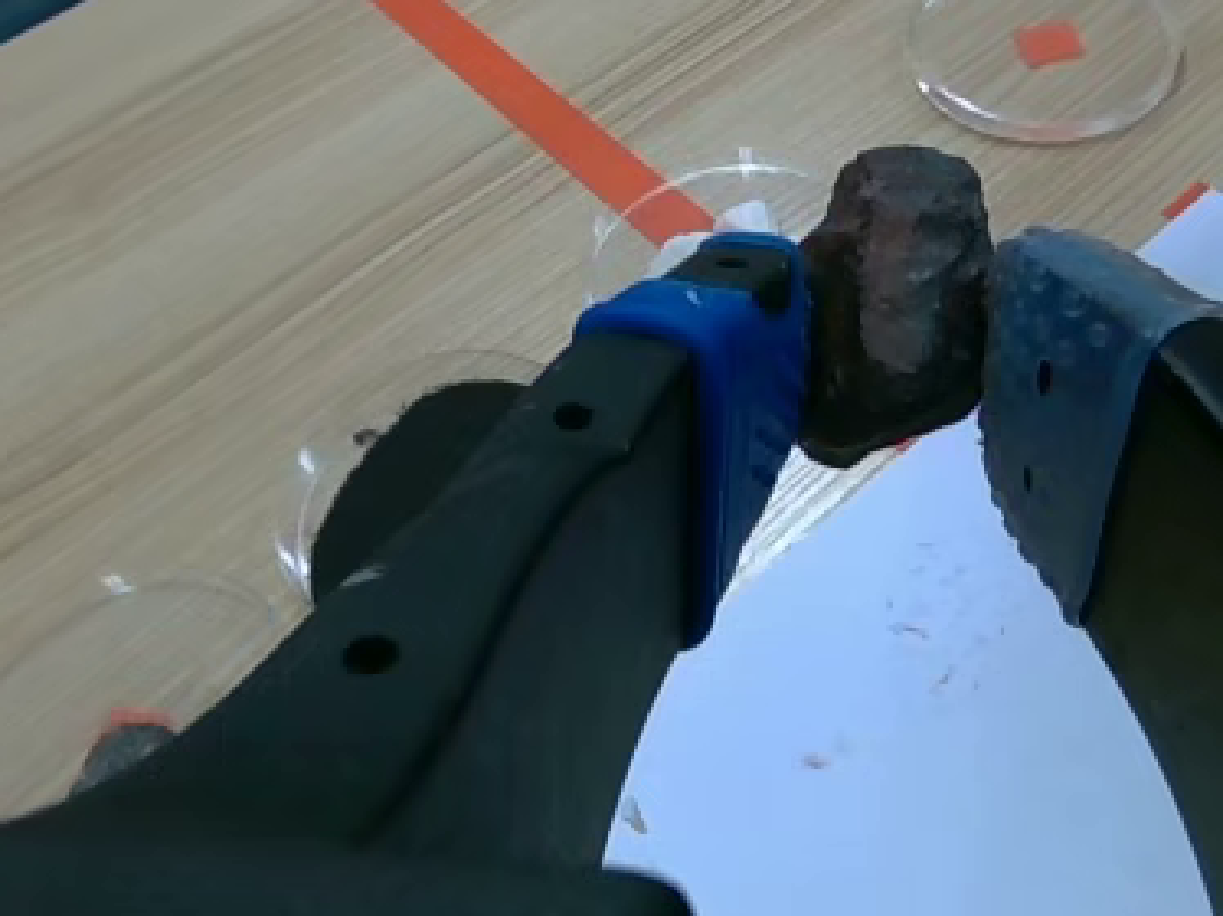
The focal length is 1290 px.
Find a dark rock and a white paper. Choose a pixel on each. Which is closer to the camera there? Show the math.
Dark rock: at (904, 246), depth ≈ 15.1 cm
White paper: at (904, 803), depth ≈ 28.7 cm
Compare the depths: 15.1 < 28.7
Closer: dark rock
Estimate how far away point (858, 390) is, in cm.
15.4
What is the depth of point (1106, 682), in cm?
29.9
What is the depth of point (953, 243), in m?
0.151
